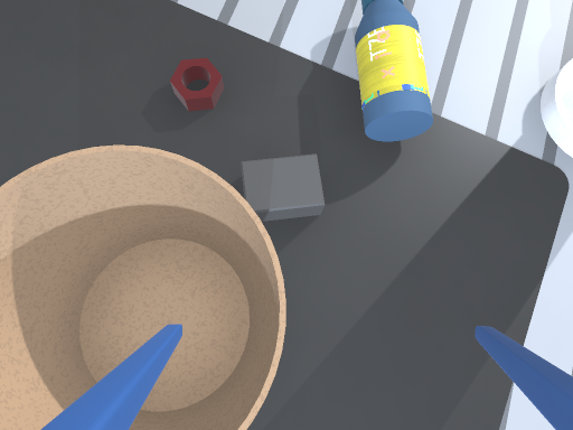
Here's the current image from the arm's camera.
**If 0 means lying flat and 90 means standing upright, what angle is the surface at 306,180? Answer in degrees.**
0

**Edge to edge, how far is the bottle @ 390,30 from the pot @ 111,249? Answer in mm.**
123

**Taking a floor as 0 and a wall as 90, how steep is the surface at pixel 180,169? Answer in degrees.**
81

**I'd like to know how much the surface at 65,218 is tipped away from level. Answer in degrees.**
82

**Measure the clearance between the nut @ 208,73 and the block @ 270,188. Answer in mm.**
57

